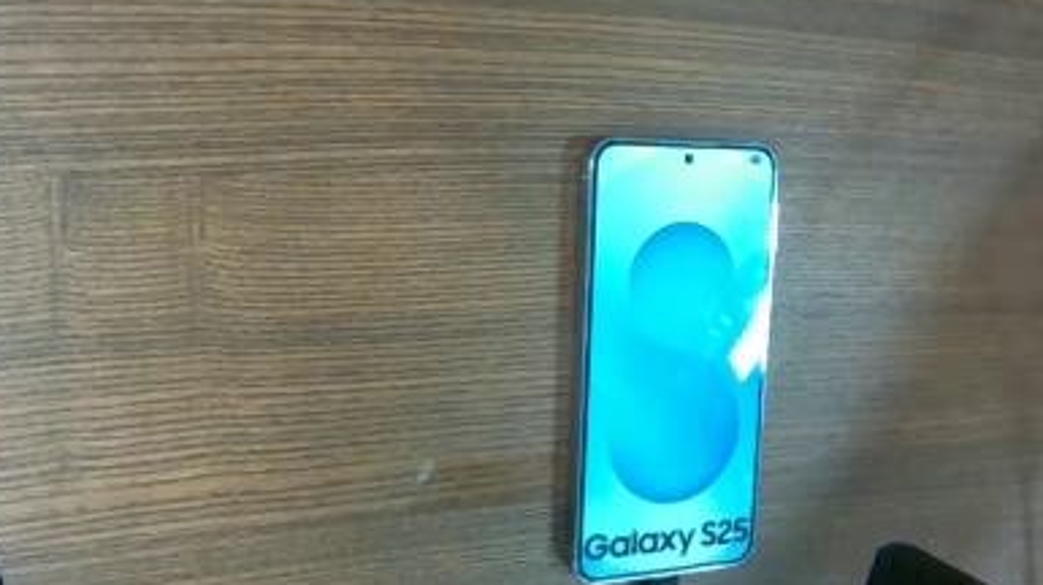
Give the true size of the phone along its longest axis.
Approx. 146 mm.

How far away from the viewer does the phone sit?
Approx. 287 mm.

